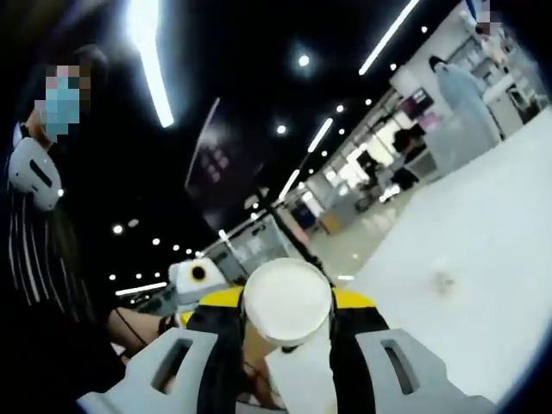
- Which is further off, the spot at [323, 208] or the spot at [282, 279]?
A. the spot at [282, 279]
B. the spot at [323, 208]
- B
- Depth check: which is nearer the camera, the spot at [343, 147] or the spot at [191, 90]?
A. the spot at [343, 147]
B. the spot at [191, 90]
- B
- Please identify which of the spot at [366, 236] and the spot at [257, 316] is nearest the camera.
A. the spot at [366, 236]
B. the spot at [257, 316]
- B
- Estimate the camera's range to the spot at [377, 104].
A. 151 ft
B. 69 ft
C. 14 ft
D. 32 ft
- C
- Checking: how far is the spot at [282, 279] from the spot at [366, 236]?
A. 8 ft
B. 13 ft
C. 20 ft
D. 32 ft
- B
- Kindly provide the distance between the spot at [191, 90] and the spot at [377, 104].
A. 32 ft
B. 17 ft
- B
